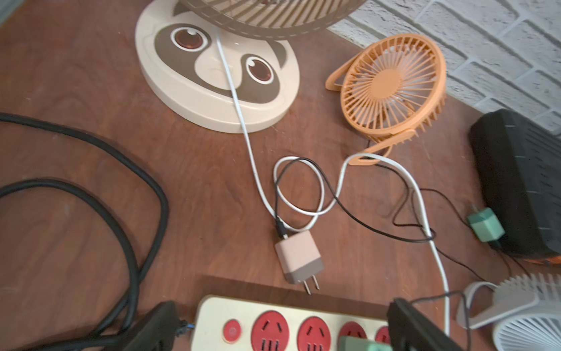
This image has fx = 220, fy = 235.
Are the camera and the surface at <328, 153> more than 810 mm apart?

no

What depth does the camera see the surface at <395, 281> at, in millimeters?

298 mm

Using depth, how far is the surface at <357, 201> from the surface at <318, 327>, in millimeters?

166 mm

